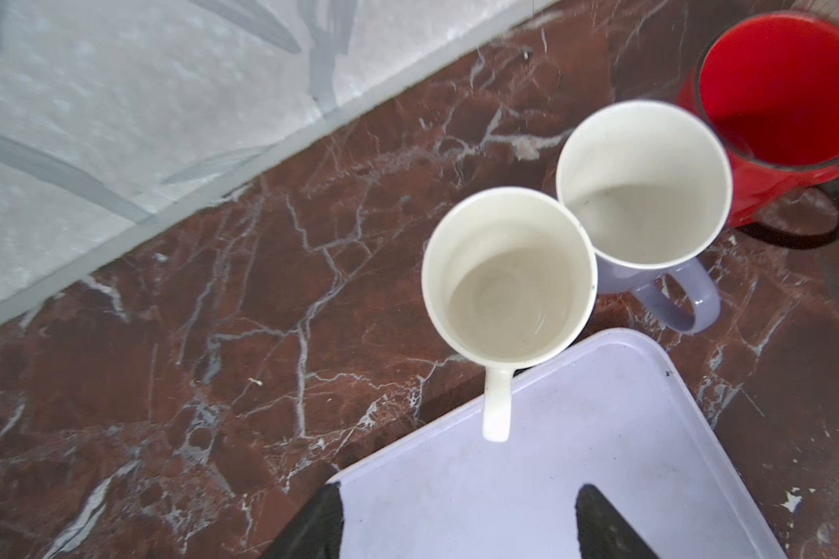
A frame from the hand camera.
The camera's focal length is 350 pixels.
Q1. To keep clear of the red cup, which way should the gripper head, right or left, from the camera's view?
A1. left

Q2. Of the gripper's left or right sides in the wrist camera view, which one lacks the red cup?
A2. left

